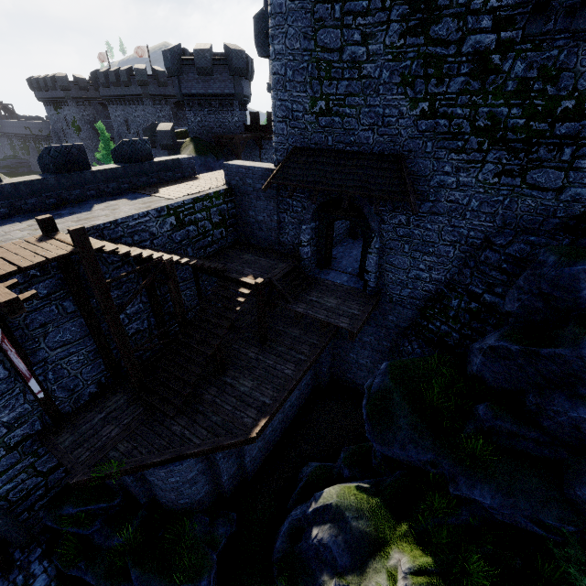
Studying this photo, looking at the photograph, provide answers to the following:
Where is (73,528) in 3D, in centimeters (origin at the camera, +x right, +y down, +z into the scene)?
(-727, 781, 971)

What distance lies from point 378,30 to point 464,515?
46.1 ft

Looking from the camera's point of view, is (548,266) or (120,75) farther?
(120,75)

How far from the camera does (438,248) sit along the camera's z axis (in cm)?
1073

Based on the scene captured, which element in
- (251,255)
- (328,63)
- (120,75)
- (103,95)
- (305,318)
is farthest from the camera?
(103,95)

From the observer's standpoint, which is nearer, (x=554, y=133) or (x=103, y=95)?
(x=554, y=133)

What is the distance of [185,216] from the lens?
1232 centimetres

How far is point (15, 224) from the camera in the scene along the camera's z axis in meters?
9.49

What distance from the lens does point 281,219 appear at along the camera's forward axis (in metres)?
13.8

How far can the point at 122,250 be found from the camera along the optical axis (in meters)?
8.73

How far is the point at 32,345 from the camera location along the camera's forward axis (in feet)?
29.0

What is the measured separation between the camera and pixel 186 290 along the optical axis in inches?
532

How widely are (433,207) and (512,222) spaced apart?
7.76 ft

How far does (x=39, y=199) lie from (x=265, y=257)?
8.80 metres

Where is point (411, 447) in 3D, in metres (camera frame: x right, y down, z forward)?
(3.56, 4.64, 8.80)

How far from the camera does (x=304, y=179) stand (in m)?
11.5

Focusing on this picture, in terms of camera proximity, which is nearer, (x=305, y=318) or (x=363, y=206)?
(x=363, y=206)

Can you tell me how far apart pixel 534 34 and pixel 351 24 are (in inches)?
195

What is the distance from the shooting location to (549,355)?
7.19 meters

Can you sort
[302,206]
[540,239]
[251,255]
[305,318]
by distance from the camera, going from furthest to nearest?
1. [305,318]
2. [251,255]
3. [302,206]
4. [540,239]

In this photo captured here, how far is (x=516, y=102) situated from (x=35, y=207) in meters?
15.9

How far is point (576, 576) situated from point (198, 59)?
3462cm

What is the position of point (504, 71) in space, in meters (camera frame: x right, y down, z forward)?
(5.65, -5.90, 7.82)
